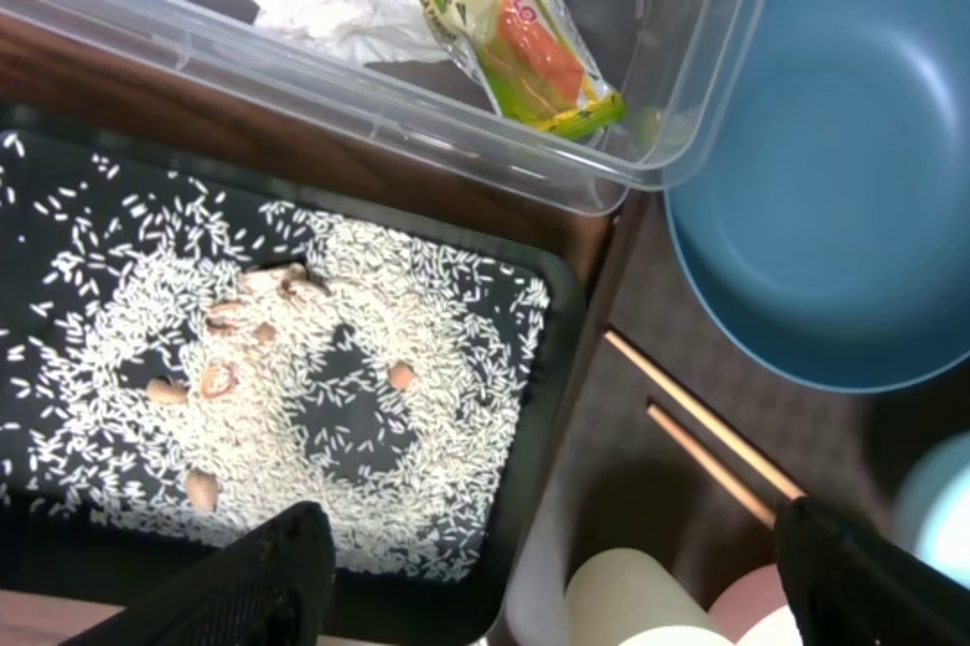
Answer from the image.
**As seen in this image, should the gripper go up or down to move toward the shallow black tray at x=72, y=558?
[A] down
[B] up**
[A] down

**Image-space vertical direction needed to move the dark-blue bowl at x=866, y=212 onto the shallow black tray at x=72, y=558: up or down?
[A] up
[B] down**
[B] down

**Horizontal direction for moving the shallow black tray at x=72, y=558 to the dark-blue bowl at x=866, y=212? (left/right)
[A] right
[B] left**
[A] right

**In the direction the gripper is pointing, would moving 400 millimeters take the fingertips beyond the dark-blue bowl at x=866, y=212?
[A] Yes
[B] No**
[A] Yes

